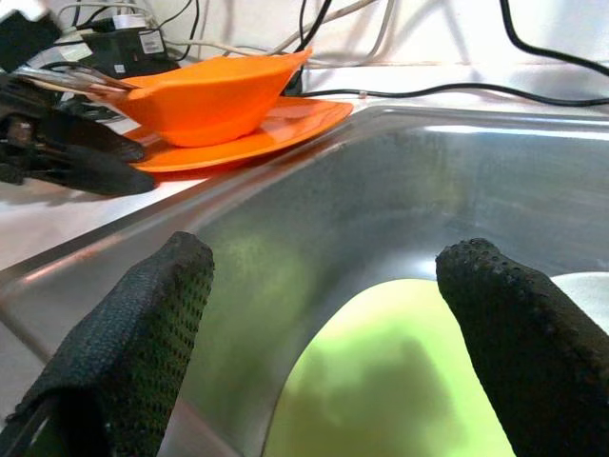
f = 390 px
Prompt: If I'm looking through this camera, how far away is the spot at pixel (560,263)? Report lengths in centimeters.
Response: The camera is 35.6 centimetres from the spot at pixel (560,263).

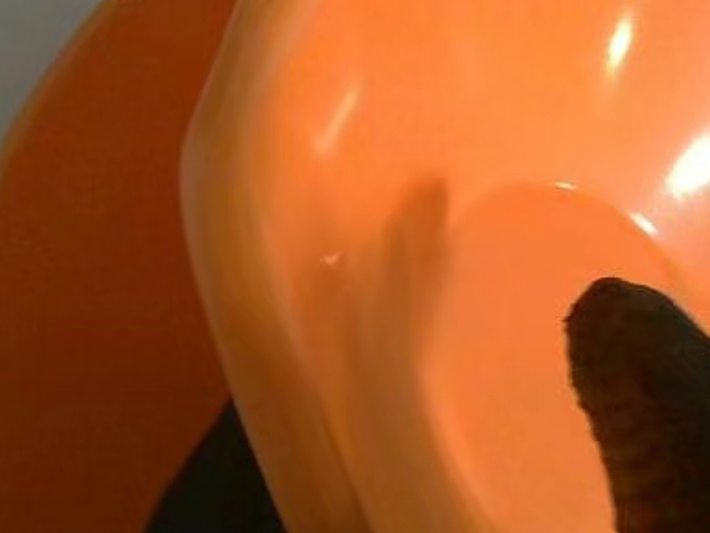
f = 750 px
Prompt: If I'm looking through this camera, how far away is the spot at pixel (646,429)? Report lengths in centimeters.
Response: The camera is 7.1 centimetres from the spot at pixel (646,429).

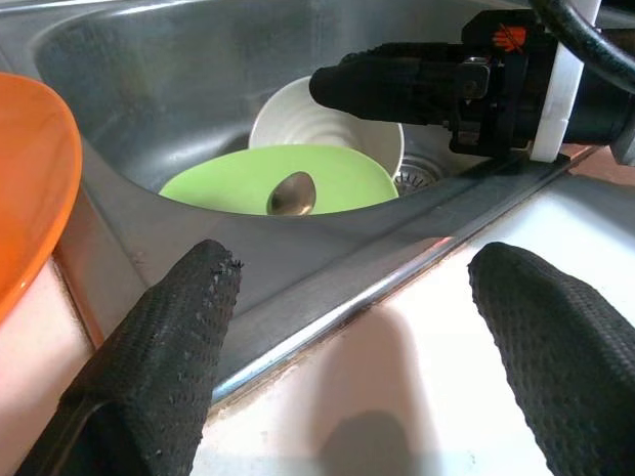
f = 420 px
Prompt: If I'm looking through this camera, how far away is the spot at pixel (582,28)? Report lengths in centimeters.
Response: The camera is 10.6 centimetres from the spot at pixel (582,28).

